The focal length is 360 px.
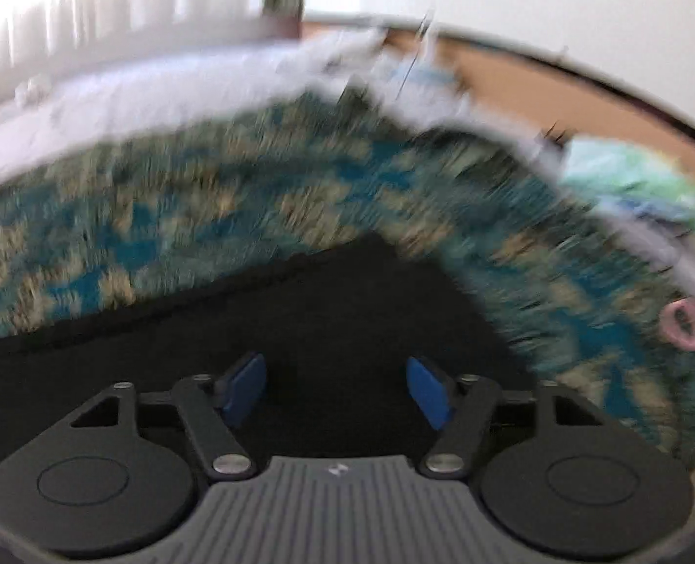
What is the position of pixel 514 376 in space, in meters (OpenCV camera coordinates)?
(0.076, 0.044, 0.152)

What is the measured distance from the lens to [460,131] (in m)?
0.358

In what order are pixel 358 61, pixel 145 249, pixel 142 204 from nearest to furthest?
pixel 145 249, pixel 142 204, pixel 358 61

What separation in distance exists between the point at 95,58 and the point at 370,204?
59.14 inches

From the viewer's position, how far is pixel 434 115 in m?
0.492

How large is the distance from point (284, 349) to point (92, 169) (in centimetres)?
35.0

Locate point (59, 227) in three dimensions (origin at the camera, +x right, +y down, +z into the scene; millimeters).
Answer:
(-254, -46, 249)

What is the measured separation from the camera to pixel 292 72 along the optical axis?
671mm

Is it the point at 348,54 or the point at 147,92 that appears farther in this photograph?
the point at 348,54

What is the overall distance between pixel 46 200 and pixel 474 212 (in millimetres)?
417

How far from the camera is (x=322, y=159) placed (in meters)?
0.326

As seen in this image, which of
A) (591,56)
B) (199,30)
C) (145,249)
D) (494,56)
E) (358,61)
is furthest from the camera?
(199,30)

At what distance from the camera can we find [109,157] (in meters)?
0.357

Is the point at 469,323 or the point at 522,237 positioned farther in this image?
the point at 522,237

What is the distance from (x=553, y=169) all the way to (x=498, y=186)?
0.132 m

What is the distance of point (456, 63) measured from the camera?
687 mm

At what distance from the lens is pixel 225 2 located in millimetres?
1134

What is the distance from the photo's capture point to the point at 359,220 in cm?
26.0

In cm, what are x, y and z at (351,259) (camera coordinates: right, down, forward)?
(0.2, -1.4, 22.4)

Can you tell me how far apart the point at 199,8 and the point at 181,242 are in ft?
4.847

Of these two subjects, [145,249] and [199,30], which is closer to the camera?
[145,249]

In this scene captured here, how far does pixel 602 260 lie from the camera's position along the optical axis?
0.786ft

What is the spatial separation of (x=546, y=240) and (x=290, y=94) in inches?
17.33
